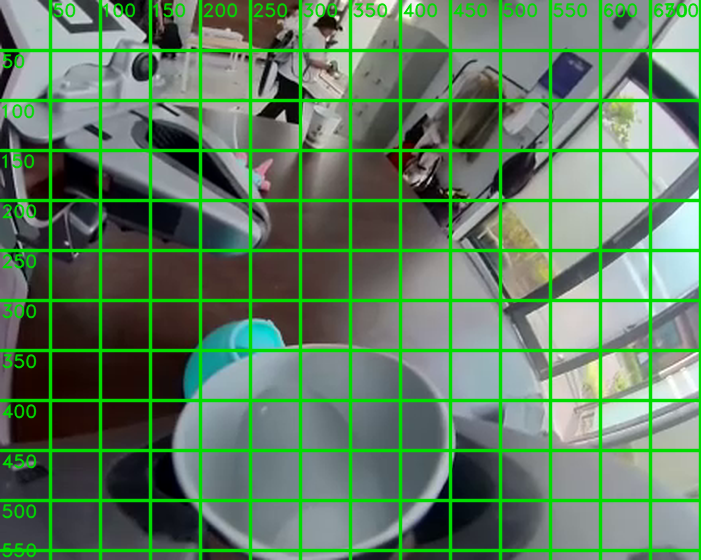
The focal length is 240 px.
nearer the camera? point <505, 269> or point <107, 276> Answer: point <107, 276>
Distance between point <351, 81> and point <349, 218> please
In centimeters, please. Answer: 346.3 cm
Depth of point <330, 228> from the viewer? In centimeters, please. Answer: 40.9 cm
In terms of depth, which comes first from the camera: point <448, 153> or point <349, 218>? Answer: point <349, 218>
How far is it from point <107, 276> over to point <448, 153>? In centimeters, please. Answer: 278.6 cm
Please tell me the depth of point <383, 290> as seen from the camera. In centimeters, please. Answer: 38.7 cm
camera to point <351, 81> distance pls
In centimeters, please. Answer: 277.3 cm
